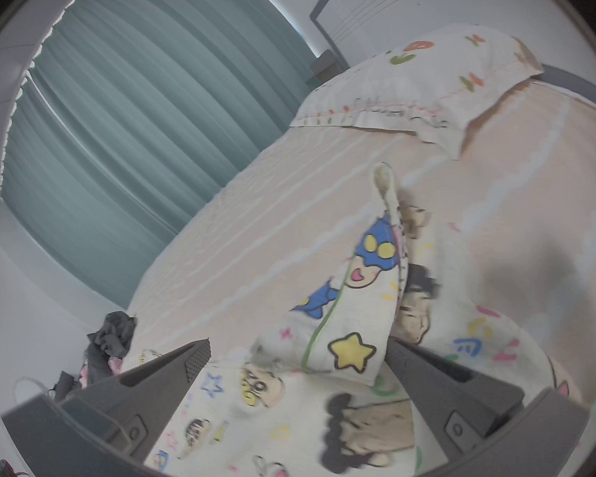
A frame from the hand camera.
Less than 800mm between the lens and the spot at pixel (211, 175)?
no
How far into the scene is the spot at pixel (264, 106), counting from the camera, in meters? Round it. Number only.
1.05
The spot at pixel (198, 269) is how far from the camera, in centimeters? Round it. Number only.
36
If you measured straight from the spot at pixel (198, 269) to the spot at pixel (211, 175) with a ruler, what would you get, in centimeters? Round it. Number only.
106
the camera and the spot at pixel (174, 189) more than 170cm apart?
no
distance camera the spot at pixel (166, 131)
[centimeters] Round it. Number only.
96
